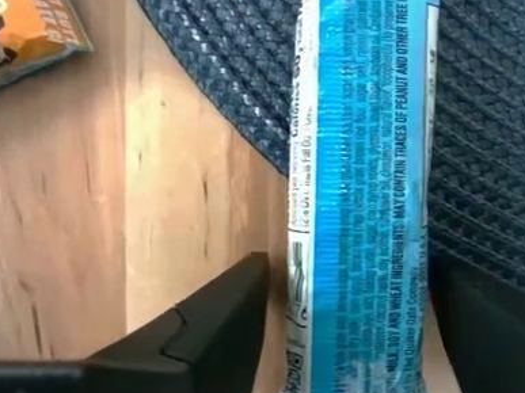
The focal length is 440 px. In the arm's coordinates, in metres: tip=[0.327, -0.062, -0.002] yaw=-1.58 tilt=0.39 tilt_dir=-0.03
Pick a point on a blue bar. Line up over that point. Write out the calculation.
Blue bar: at (357, 198)
Where the gripper would land: (359, 278)
Offset right in the image ≈ -0.003 m
Offset up in the image ≈ 0.018 m
Image right, in the arm's axes = (cos(yaw), sin(yaw)) = (cos(-1.58), sin(-1.58)) = (-0.009, -1.000)
Image up, in the arm's axes = (-sin(yaw), cos(yaw)) = (1.000, -0.009)
Move = offset right × image right + offset up × image up = -0.003 × (-0.009, -1.000) + 0.018 × (1.000, -0.009) = (0.018, 0.003) m
Target = tip + move = (0.327, -0.062) + (0.018, 0.003) = (0.345, -0.059) m
Distance to move = √(0.018² + 0.003²) = 0.018 m
Lined up to begin with (within 0.02 m)? 0.018 < 0.02, so yes
